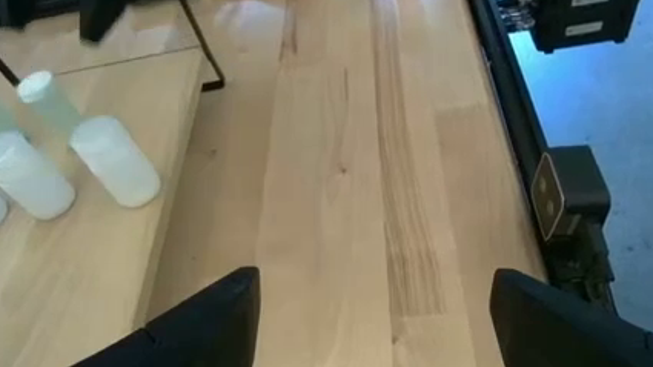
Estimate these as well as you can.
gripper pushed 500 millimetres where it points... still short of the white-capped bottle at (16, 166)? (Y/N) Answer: N
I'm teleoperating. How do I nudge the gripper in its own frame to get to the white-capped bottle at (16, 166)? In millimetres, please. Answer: left by 218, down by 27, forward by 218
